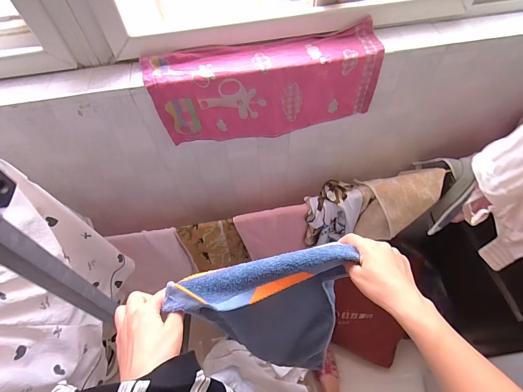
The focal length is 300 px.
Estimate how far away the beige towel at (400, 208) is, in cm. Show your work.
Opposite edges: (353, 231), (447, 172)
True span: about 29.1 cm
Span in pixels = sqrt((447 - 353)^2 + (231 - 172)^2) = 111 px
Distance from the camera = focal length * true span / span in pixels = 300 * 29.1 / 111 = 78.6 cm
